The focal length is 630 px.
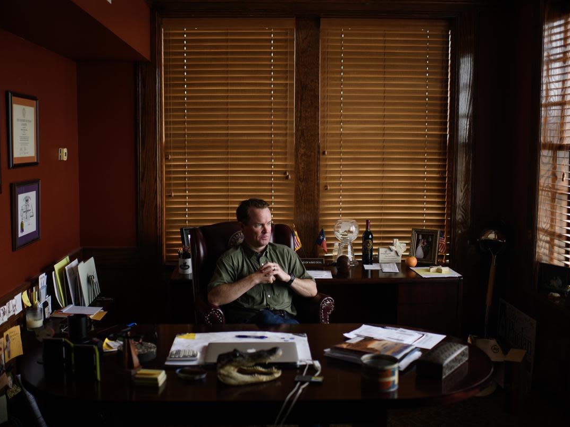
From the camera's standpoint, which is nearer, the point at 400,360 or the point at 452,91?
the point at 400,360

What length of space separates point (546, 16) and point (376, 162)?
142cm

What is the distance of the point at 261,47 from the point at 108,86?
111cm

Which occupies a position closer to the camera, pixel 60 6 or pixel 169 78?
pixel 60 6

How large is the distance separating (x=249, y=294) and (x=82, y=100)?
1929 mm

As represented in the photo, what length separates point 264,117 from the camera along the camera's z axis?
445 cm

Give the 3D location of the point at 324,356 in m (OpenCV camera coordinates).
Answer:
(0.15, 0.55, 2.43)

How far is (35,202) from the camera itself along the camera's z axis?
3.51 meters

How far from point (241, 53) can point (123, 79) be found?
2.77 ft

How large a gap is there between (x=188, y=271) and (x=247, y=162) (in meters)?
0.92

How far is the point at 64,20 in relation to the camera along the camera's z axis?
2.91 meters

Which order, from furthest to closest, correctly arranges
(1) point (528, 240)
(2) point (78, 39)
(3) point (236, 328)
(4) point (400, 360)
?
(1) point (528, 240) → (2) point (78, 39) → (3) point (236, 328) → (4) point (400, 360)

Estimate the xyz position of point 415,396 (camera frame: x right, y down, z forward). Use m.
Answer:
(0.43, 0.61, 2.09)

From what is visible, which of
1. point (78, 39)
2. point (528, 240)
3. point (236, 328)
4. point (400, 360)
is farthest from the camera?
point (528, 240)

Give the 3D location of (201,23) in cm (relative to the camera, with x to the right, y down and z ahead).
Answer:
(-58, -132, 434)

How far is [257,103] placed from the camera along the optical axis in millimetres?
4438

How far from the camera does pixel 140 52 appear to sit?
398cm

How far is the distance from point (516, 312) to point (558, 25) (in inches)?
72.5

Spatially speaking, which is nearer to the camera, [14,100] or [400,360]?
[400,360]

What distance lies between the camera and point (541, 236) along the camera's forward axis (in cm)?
399

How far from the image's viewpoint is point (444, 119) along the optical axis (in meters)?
4.53

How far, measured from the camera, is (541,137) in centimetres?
393

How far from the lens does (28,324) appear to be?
10.9 ft
